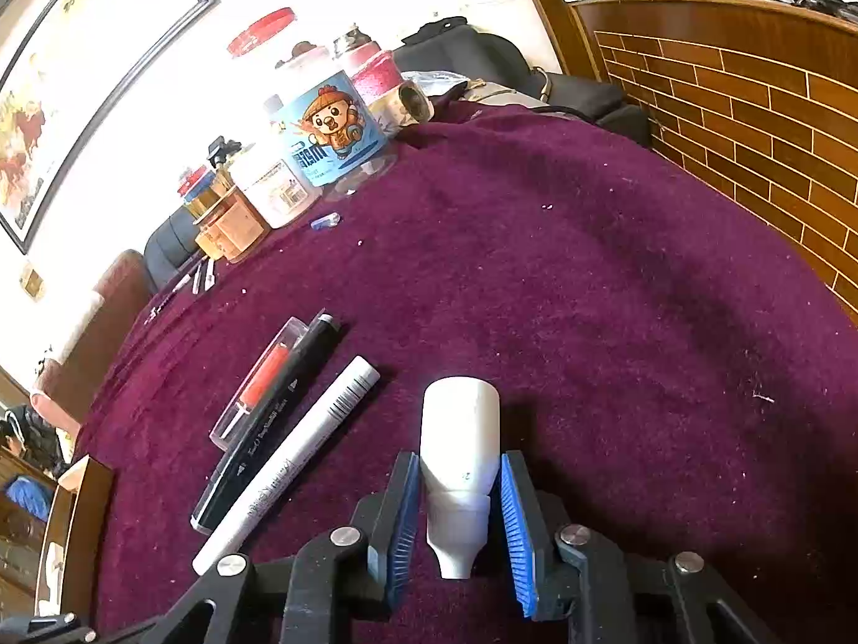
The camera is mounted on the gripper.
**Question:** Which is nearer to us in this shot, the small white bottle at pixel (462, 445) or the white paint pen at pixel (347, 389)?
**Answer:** The small white bottle

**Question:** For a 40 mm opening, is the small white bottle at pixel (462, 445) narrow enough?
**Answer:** Yes

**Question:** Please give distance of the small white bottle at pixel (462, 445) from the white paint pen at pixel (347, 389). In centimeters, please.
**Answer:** 7.4 cm

